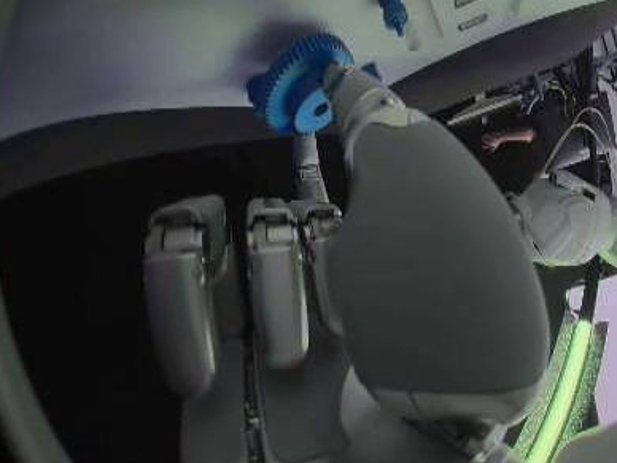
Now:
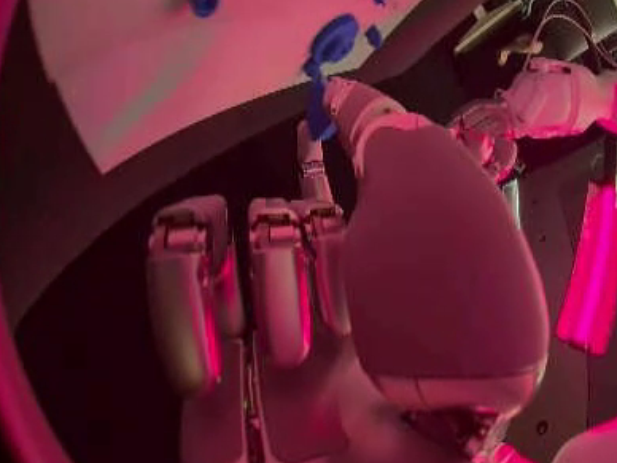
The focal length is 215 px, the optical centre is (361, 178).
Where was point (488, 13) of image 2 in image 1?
[487, 99]
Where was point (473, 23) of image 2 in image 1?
[470, 104]
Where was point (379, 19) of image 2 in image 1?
[386, 57]
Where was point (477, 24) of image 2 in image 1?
[474, 106]
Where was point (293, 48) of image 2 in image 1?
[225, 49]
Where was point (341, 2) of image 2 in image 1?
out of view
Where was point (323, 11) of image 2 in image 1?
out of view
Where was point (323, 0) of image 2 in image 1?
out of view
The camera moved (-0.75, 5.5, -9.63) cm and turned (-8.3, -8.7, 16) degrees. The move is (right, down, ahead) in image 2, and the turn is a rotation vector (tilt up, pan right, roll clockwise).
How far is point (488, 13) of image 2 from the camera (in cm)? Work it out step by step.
Match in image 1: (487, 99)
Lens distortion: too large to triangulate
Depth by eye ~ 121.3 cm
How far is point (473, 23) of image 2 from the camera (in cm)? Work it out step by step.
Match in image 1: (470, 104)
Lens distortion: too large to triangulate
Depth by eye ~ 135.1 cm
